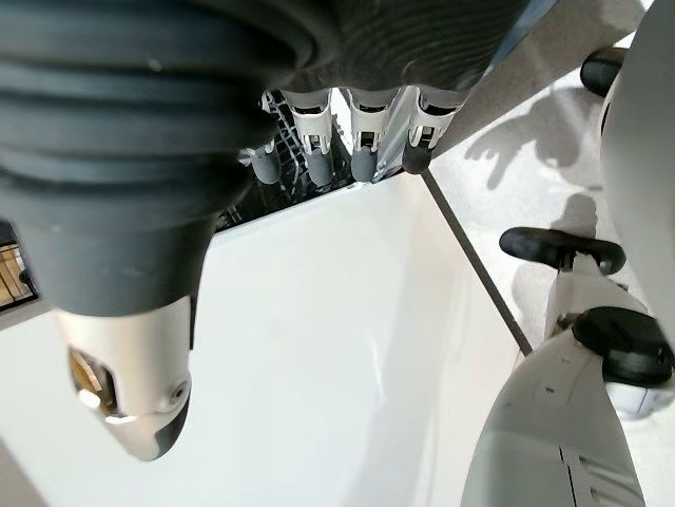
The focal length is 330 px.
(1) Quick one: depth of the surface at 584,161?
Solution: 59.2 cm.
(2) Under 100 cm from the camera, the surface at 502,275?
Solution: Yes.
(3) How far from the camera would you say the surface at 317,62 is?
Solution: 6.9 cm.
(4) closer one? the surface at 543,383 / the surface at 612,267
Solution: The surface at 543,383.
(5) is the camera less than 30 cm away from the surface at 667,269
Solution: Yes.
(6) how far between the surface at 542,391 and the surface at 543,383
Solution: 0.9 cm.
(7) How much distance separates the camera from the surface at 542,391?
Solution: 25.0 cm.
